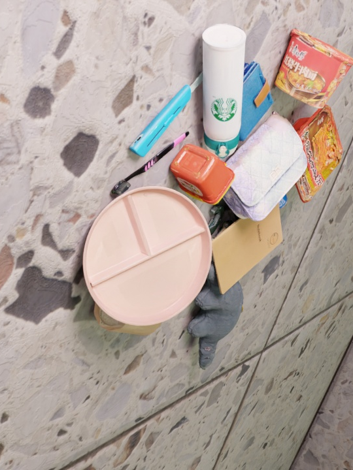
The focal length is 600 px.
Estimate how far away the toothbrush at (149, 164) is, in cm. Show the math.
Opposite edges: (110, 196), (187, 131)
Real span across the line of sight ≈ 16.2 cm
Span in pixels = √((187 − 110)² + (196 − 131)²) = 101 px
Distance from the camera = focal length × real span ÷ span in pixels = 600 × 16.2 ÷ 101 = 96.2 cm
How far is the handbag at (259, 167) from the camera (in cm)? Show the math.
Opposite edges: (297, 133), (229, 207)
Real span across the line of sight ≈ 19.7 cm
Span in pixels = √((297 − 229)² + (207 − 133)²) = 100 px
Distance from the camera = focal length × real span ÷ span in pixels = 600 × 19.7 ÷ 100 = 118.2 cm
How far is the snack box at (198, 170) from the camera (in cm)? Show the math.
Opposite edges: (175, 156), (226, 191)
Real span across the line of sight ≈ 10.7 cm
Span in pixels = √((226 − 175)² + (191 − 156)²) = 62 px
Distance from the camera = focal length × real span ÷ span in pixels = 600 × 10.7 ÷ 62 = 103.5 cm
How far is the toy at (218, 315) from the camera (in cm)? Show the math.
Opposite edges: (238, 282), (200, 367)
Real span across the line of sight ≈ 21.3 cm
Span in pixels = √((238 − 200)² + (367 − 282)²) = 93 px
Distance from the camera = focal length × real span ÷ span in pixels = 600 × 21.3 ÷ 93 = 137.4 cm
